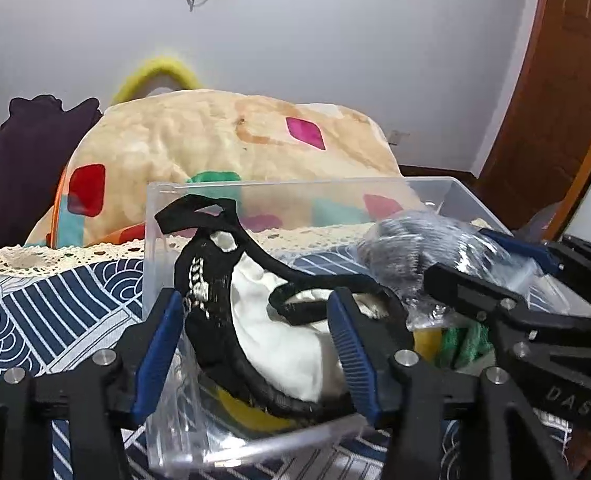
1. What's the length of the vector from the spot at pixel (51,55) to the spot at pixel (406,435)?
Options: 155.3 cm | 836.6 cm | 272.3 cm | 477.3 cm
155.3 cm
2. Compare the spot at pixel (406,435) with the spot at pixel (225,329): which one is closer to the camera?
Options: the spot at pixel (225,329) | the spot at pixel (406,435)
the spot at pixel (406,435)
3. How far is the spot at pixel (333,476) from me, looking through this camera?
Options: 14.0 cm | 8.0 cm
14.0 cm
4. What's the camera's distance to the spot at pixel (51,55)?
Options: 89.2 cm | 191.7 cm | 412.3 cm
89.2 cm
5. Let me know the depth of the spot at pixel (73,358).
Options: 24.5 cm | 15.7 cm
15.7 cm
6. Determine whether the spot at pixel (164,28) or the spot at pixel (63,292) is closer to the camera.
Options: the spot at pixel (164,28) | the spot at pixel (63,292)
the spot at pixel (63,292)
7. Distance, the spot at pixel (164,28) to the spot at pixel (333,476)?
Options: 142.5 cm | 75.2 cm
142.5 cm
